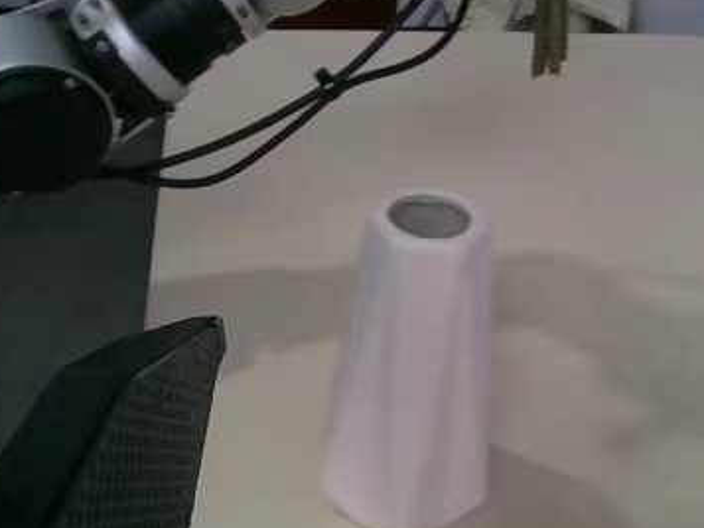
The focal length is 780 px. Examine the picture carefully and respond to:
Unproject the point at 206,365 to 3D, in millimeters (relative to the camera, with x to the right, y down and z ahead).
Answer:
(-18, 13, 99)

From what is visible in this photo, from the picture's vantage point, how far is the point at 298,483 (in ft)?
1.163

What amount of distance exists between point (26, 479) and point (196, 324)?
0.037m

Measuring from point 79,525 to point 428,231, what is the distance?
0.224m

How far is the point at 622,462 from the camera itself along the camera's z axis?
36.5 centimetres

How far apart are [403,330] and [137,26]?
0.171 m

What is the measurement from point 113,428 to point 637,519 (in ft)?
1.063

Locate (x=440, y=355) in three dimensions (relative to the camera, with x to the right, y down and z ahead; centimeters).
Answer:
(3.3, 3.4, 28.8)

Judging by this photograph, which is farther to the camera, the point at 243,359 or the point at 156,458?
the point at 243,359

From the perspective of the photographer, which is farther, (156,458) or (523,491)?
(523,491)

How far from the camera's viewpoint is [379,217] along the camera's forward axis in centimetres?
27.0

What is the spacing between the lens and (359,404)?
1.002ft

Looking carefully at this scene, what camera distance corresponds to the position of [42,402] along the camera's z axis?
0.243 feet

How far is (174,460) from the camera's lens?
8.5cm

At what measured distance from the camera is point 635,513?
34.2 centimetres

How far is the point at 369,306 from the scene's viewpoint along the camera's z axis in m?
0.286

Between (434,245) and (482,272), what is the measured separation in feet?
0.077

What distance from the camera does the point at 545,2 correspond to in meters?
0.244

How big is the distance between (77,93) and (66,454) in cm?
28.7

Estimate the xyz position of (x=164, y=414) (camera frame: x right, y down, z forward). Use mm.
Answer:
(-19, 16, 83)

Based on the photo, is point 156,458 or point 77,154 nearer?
point 156,458
